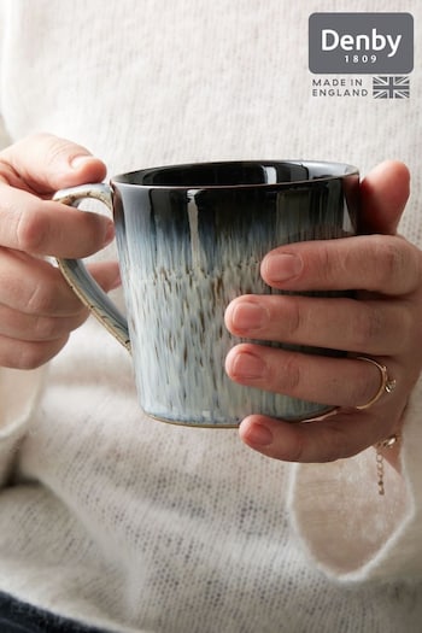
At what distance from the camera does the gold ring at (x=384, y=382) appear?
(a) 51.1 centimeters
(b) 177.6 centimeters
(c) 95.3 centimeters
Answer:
(a)
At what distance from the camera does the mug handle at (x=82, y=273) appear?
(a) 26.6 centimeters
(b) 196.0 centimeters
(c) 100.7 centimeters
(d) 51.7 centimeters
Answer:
(d)
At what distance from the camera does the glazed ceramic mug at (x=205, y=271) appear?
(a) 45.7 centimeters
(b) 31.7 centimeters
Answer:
(a)
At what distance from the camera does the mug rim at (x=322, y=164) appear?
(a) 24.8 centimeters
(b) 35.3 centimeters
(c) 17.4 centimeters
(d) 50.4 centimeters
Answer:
(d)
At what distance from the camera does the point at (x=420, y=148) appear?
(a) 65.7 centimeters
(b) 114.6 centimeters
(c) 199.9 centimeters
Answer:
(a)
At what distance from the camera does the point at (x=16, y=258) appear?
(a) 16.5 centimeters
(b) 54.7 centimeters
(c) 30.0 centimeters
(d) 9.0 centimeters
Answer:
(b)
